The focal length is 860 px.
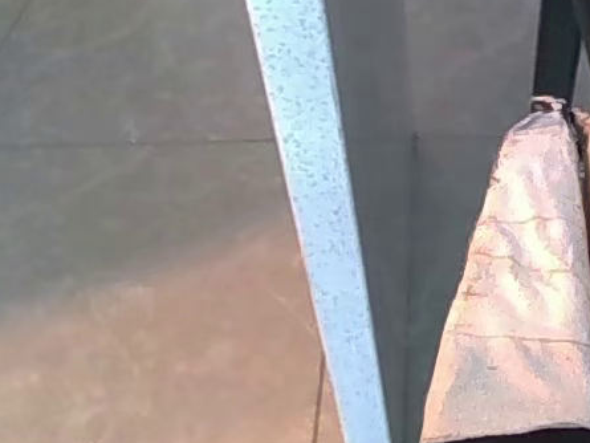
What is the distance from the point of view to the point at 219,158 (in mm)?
1296

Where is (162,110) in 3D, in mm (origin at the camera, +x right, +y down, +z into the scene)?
(-191, -169, 1385)

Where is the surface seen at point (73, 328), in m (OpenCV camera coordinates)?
(-0.252, 0.126, 1.120)

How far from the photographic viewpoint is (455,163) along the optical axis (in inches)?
47.88

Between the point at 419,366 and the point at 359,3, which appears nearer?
the point at 359,3

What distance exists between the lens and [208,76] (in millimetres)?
1429

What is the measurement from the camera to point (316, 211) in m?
0.558

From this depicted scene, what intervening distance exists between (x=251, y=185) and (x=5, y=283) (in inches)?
12.77

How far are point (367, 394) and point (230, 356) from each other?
368 millimetres

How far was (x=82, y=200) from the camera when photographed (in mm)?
1272

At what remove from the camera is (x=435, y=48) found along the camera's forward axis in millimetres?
1394

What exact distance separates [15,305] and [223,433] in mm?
334

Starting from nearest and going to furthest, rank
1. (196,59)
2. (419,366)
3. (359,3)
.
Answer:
(359,3), (419,366), (196,59)

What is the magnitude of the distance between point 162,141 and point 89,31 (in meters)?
0.335

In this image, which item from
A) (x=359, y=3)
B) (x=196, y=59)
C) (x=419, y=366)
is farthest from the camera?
(x=196, y=59)

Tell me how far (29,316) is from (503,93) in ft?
2.354

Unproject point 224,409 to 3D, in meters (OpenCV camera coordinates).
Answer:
(-0.070, 0.207, 1.008)

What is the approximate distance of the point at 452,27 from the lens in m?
1.426

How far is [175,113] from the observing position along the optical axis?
1.376m

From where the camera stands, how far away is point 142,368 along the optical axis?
41.85 inches

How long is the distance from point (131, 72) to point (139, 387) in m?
0.604

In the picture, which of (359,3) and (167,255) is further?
(167,255)
